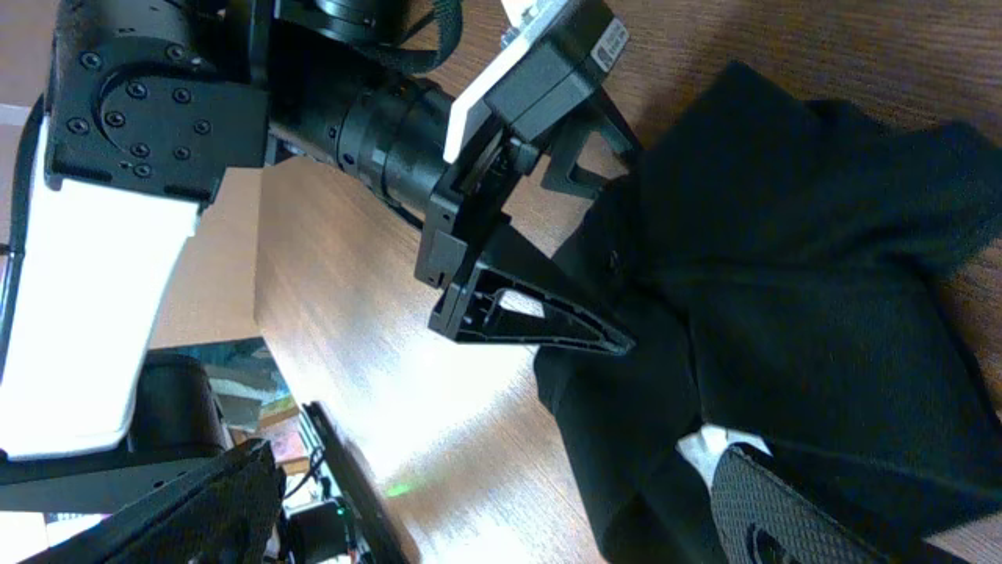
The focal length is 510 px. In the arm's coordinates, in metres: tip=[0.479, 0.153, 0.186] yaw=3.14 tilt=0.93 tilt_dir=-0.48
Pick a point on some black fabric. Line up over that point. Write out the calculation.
Black fabric: pixel (785, 224)
Where the gripper would land: (818, 354)
Error right in the picture ≈ -0.014 m
Error up in the picture ≈ 0.052 m
Picture right, in the arm's axes = (cos(yaw), sin(yaw)) = (cos(3.14), sin(3.14)) = (-1.000, 0.002)
Picture up, in the arm's axes = (-sin(yaw), cos(yaw)) = (-0.002, -1.000)
Move = error right · picture right + error up · picture up = -0.014 · (-1.000, 0.002) + 0.052 · (-0.002, -1.000) = (0.014, -0.052) m
Goal = tip + move = (0.479, 0.153) + (0.014, -0.052) = (0.493, 0.101) m
Distance to move = √(0.014² + (-0.052)²) = 0.054 m
Lined up before moving (within 0.02 m)? 0.054 ≥ 0.02, so no
